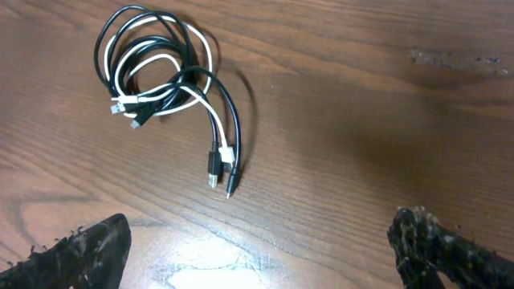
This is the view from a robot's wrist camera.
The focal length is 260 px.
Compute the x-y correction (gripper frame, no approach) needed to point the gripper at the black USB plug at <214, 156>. 0.038 meters to the left, then 0.041 meters down
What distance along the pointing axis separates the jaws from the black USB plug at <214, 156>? 0.144 meters
